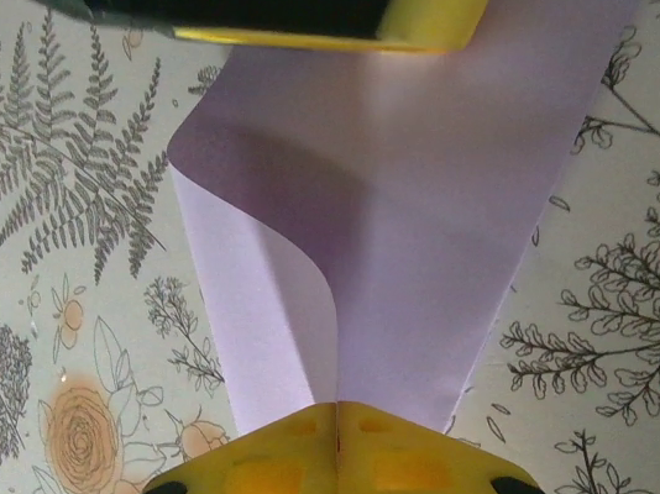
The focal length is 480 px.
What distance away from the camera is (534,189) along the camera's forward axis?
0.327ft

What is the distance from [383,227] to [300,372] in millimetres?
41

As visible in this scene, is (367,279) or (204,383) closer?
(367,279)

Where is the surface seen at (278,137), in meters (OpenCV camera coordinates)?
(-0.013, -0.027, 0.120)

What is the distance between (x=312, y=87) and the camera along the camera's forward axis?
120 millimetres

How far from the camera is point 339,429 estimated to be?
0.078m

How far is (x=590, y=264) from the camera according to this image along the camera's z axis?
0.311 feet

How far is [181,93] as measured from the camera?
15.2cm

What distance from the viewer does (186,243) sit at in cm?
14.7

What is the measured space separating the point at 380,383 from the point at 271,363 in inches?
1.17

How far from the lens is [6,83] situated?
0.203m

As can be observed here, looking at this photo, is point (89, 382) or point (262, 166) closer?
point (262, 166)

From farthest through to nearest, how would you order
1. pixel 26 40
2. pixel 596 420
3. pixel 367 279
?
pixel 26 40
pixel 367 279
pixel 596 420

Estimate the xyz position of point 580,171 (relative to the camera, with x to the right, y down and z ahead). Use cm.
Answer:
(5.1, -1.5, 9.7)

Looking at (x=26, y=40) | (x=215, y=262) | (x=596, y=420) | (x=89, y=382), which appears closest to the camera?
(x=596, y=420)

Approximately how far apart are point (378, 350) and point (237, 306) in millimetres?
43

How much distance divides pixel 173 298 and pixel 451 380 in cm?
8.7

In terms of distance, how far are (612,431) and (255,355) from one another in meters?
0.083

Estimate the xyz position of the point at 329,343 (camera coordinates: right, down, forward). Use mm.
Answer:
(0, 23, 117)

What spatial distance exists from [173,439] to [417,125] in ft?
0.377

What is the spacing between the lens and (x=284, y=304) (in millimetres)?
123

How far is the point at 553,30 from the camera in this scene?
0.325 feet

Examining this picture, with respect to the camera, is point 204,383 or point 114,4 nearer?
point 114,4
